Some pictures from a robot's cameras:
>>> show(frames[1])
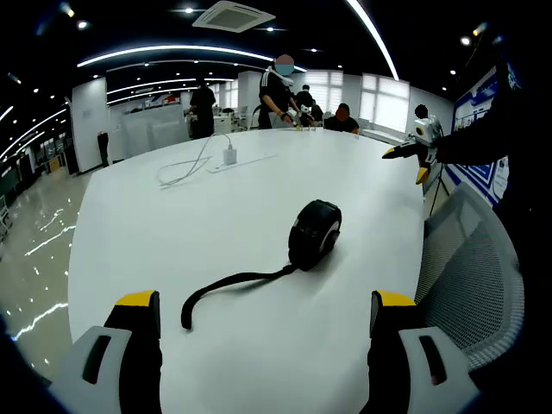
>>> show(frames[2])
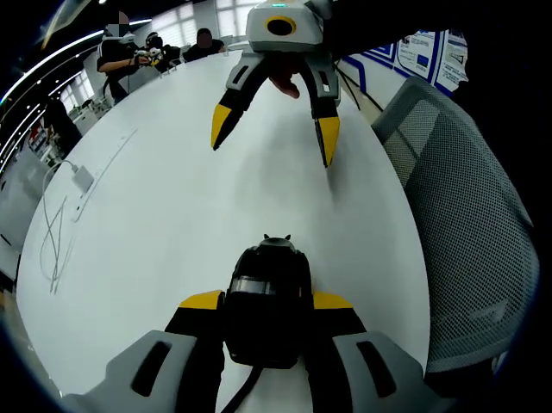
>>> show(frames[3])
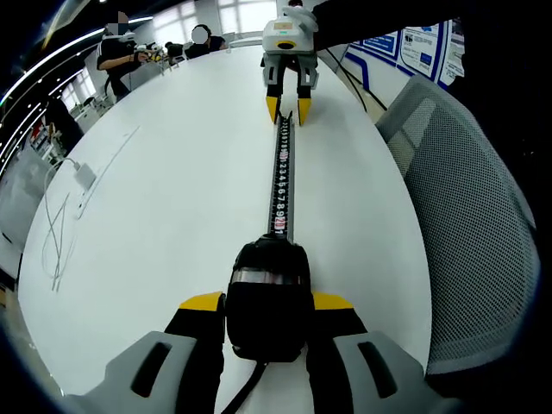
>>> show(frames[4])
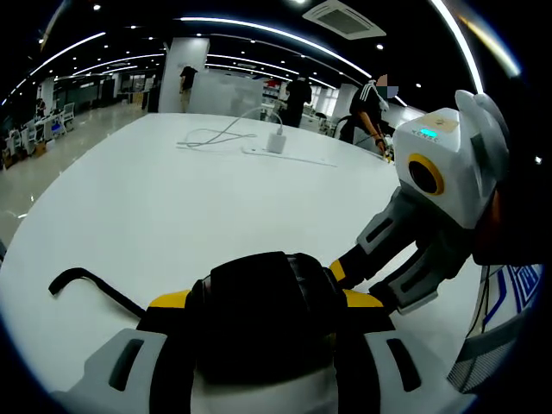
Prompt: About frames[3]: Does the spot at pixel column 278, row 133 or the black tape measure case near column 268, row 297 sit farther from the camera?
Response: The spot at pixel column 278, row 133.

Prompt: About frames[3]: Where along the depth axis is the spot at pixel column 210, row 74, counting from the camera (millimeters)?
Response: About 573 millimetres.

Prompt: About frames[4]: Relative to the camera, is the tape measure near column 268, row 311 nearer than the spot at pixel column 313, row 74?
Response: Yes.

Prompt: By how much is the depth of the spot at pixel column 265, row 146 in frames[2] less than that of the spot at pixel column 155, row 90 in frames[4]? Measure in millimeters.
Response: 3055 millimetres.

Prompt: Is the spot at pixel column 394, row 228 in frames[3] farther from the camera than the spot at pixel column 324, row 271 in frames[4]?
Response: Yes.

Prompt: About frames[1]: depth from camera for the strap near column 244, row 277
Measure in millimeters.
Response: About 206 millimetres.

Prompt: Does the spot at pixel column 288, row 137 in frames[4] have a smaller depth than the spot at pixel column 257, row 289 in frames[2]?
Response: No.

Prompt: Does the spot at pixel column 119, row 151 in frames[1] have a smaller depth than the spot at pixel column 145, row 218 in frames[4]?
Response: No.

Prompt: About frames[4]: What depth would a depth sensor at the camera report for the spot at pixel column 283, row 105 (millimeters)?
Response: About 2640 millimetres.

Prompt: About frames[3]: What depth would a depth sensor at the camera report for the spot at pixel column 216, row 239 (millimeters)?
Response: About 184 millimetres.

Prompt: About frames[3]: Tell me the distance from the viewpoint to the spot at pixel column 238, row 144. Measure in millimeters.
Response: About 270 millimetres.

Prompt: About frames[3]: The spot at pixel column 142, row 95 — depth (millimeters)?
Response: About 591 millimetres.

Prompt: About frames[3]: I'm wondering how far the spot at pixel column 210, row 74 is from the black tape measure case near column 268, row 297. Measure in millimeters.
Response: About 817 millimetres.

